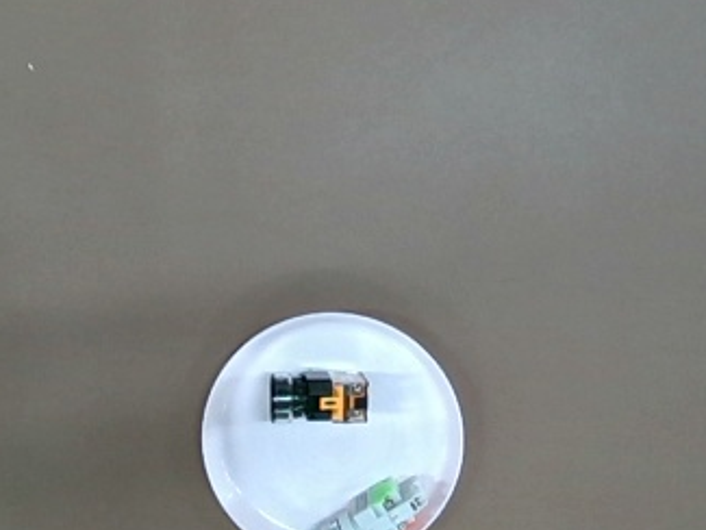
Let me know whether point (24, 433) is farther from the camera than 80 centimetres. no
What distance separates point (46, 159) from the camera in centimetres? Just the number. 59.3
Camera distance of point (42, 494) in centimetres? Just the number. 61.4
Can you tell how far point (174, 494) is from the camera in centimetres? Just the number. 61.4
